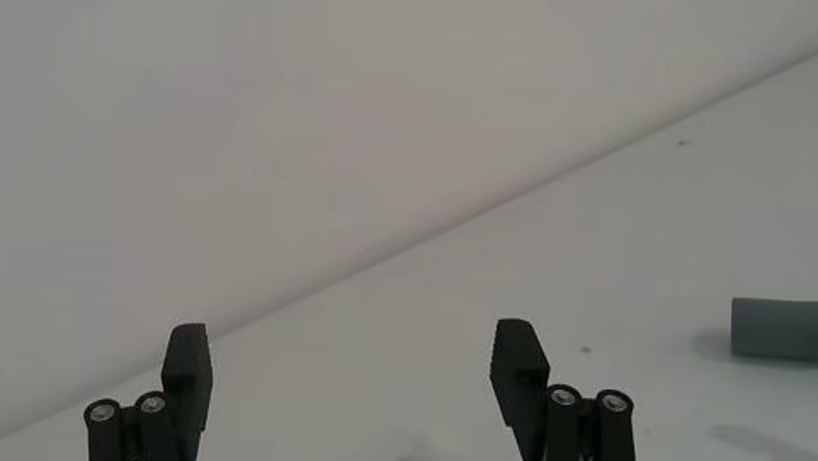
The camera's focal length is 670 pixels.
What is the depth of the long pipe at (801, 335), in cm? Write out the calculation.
True size ≈ 2.9 cm
Edges: (800, 362), (804, 302)
Size in the image = √((804 − 800)² + (362 − 302)²) = 60 px
Depth = focal length × true size ÷ size in the image = 670 × 2.9 ÷ 60 = 32.4 cm
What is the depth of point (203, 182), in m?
0.432
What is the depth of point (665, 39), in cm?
56.1
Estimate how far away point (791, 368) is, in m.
0.324
